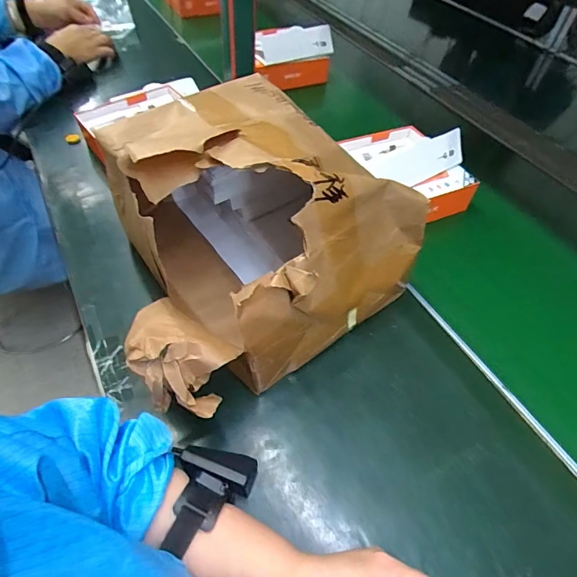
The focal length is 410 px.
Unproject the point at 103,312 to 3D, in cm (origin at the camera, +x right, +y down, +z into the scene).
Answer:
(-22.7, 3.0, 50.2)

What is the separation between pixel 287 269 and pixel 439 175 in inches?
14.81

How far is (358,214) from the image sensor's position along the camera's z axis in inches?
16.11

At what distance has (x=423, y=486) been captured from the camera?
0.407 metres

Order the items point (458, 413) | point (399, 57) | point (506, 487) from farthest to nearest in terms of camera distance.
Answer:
1. point (399, 57)
2. point (458, 413)
3. point (506, 487)

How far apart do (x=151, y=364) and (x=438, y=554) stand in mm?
311

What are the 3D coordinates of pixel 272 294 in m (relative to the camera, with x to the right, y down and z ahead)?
(-0.015, 0.005, 0.374)

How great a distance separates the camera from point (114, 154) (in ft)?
1.496

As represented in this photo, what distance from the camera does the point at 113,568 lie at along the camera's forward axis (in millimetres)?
226

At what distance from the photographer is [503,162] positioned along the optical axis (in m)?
0.875

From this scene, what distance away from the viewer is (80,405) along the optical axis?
34.7 cm

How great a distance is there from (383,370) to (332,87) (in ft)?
2.281

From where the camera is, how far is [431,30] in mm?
1554

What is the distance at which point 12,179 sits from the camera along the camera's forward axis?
2.696ft

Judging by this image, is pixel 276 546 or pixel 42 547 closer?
pixel 42 547

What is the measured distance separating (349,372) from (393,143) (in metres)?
0.433

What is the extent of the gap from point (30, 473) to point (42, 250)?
2.720 ft

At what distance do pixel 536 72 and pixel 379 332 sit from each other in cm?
108.7

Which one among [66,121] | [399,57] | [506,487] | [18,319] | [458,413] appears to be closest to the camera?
[506,487]

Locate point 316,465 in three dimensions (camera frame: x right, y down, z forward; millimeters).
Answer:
(29, 183, 423)

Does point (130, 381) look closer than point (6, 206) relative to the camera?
Yes

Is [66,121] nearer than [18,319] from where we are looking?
Yes

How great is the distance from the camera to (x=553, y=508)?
1.278 feet
